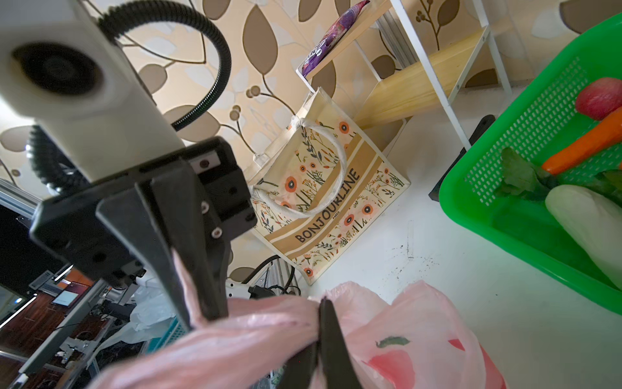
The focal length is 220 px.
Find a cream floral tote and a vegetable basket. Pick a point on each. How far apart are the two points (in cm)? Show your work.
Cream floral tote: pixel (318, 199), depth ~ 48.2 cm
Vegetable basket: pixel (541, 123), depth ~ 34.8 cm
Gap across the image ~ 37.6 cm
Depth gap = 48.2 - 34.8 = 13.4 cm
Total distance = sqrt(gap across the image**2 + depth gap**2) = sqrt(37.6**2 + 13.4**2) = 39.9 cm
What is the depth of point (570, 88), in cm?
34.3
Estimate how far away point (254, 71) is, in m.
0.62
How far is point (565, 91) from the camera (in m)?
0.34
